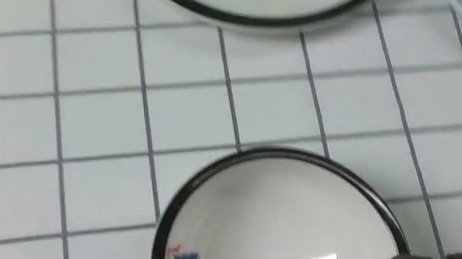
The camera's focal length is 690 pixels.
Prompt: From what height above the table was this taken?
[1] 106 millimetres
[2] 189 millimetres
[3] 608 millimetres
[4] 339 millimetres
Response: [4] 339 millimetres

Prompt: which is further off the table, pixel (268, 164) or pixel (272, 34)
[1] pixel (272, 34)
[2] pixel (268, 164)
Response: [2] pixel (268, 164)

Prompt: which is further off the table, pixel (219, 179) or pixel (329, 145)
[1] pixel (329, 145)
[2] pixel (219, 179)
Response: [2] pixel (219, 179)

